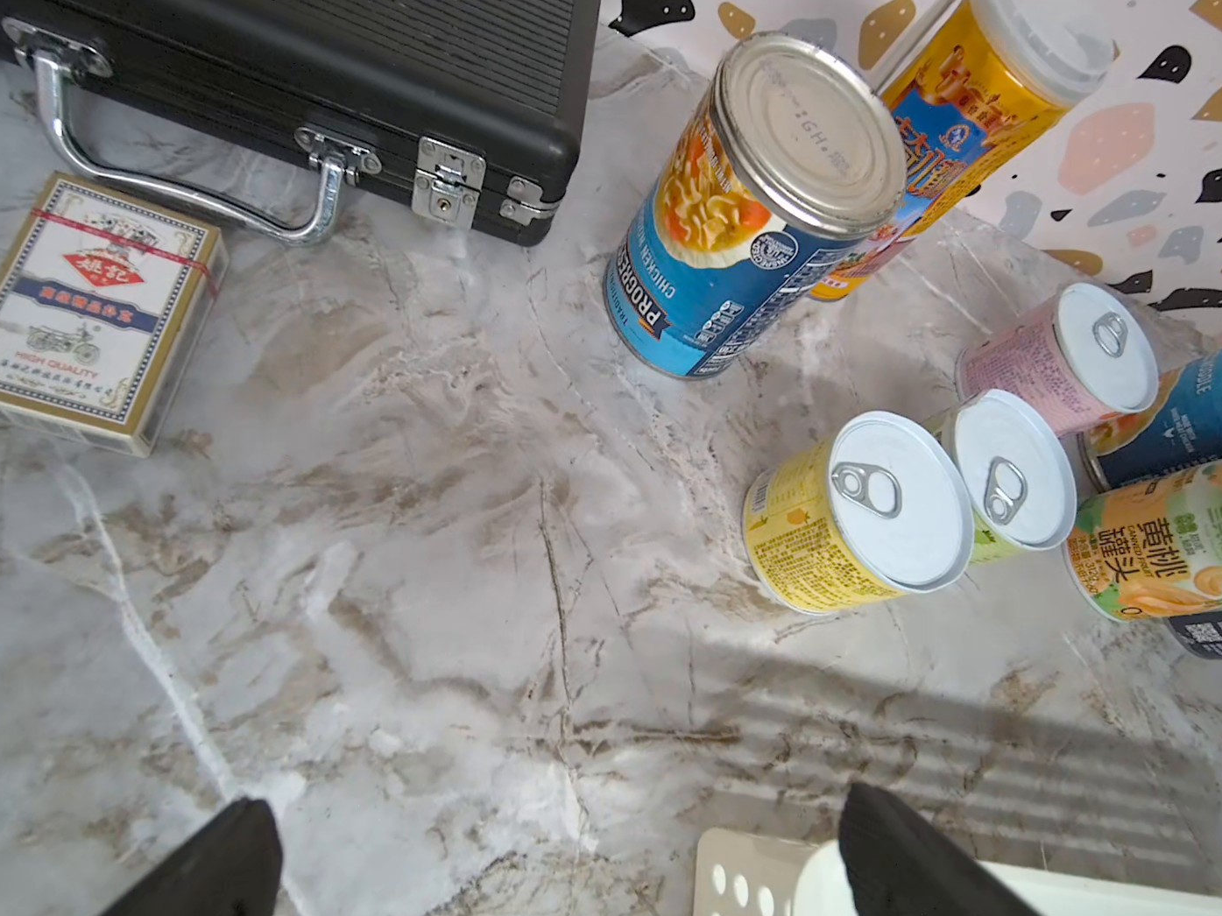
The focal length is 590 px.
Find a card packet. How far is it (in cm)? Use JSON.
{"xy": [84, 306], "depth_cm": 21.1}
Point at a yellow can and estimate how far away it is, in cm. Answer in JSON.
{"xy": [849, 515], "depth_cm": 23.9}
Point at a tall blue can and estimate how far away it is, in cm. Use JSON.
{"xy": [758, 215], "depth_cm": 21.6}
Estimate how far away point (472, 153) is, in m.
0.244
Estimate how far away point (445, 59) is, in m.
0.237
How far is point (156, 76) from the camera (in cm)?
23.2
